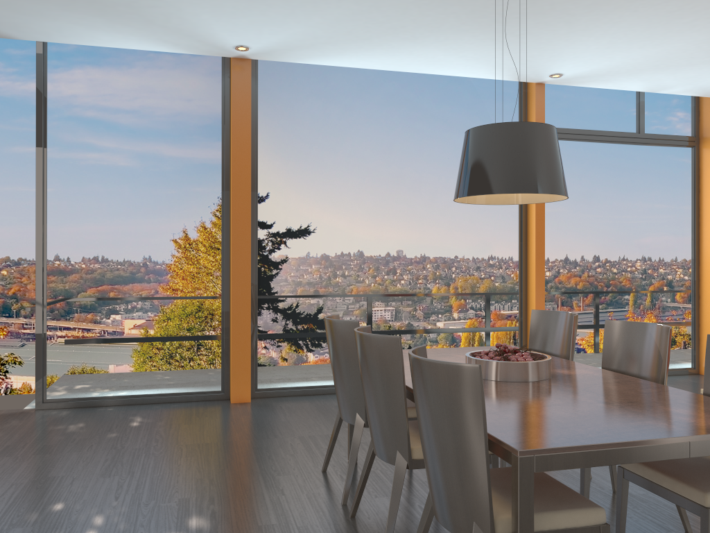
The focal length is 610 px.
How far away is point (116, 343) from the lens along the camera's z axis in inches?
218

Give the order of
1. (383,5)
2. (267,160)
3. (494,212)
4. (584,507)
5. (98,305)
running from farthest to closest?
(494,212)
(267,160)
(98,305)
(383,5)
(584,507)

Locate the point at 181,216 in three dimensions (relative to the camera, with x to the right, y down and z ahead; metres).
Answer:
(-1.60, -0.41, 5.67)

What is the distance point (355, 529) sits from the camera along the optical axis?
2.96 meters

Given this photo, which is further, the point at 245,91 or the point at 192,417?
the point at 245,91

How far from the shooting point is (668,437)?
2008 millimetres

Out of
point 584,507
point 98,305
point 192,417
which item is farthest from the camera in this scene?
point 98,305

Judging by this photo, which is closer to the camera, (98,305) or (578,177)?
(98,305)

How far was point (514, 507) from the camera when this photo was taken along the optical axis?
189 cm

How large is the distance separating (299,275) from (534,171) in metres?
3.42

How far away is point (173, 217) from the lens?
18.6ft

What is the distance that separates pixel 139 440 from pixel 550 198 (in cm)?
327

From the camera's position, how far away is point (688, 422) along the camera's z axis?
219cm

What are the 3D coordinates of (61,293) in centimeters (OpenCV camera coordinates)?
(-259, 29, 542)

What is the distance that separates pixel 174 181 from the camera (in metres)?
5.66

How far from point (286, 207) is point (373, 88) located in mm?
1494

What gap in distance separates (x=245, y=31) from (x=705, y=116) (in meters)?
5.30

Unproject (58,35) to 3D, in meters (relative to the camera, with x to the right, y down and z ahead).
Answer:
(-2.43, -1.86, 5.05)

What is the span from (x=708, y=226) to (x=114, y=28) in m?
6.45

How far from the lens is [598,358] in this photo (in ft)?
22.3

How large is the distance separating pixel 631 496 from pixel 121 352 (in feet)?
13.9

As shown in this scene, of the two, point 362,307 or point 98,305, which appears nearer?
point 98,305

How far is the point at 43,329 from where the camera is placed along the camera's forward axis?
5.37 metres
